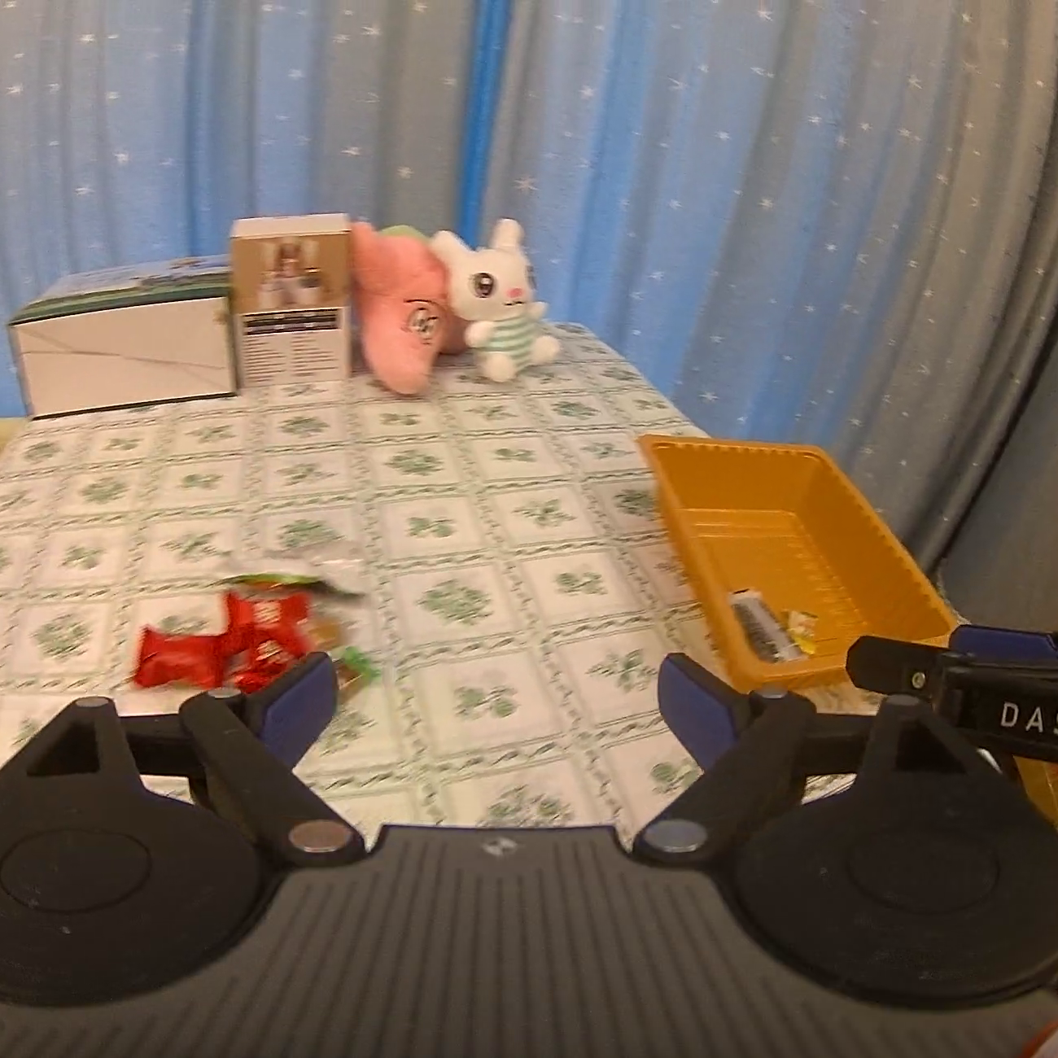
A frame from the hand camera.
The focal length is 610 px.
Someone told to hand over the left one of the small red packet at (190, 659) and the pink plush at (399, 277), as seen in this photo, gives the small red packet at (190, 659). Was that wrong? no
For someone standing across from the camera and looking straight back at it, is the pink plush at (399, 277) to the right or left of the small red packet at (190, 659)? left
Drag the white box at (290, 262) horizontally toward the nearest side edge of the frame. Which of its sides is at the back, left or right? right
